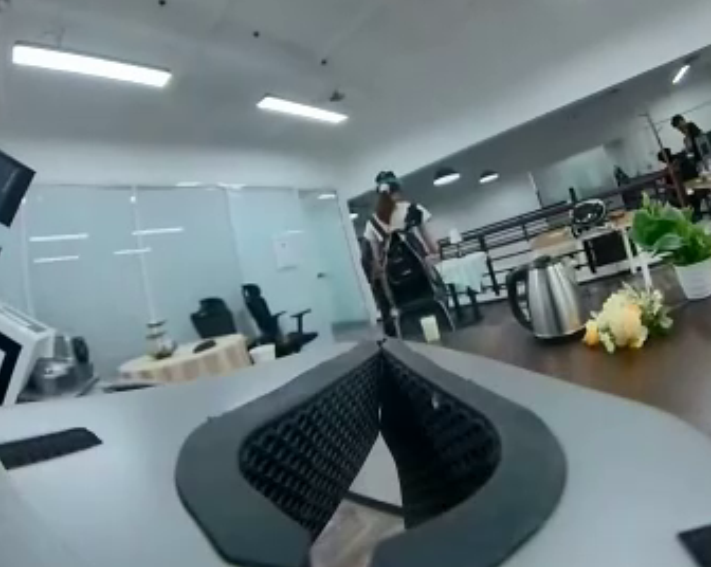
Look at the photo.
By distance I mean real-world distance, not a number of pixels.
The segment joining the spot at pixel (646, 28) and the spot at pixel (403, 111) has a length of 332 cm.
The segment joining the spot at pixel (625, 7) and the spot at pixel (113, 134) has a length of 577 cm.
The segment joining the spot at pixel (254, 278) and the spot at pixel (219, 140) has a length of 173 cm.
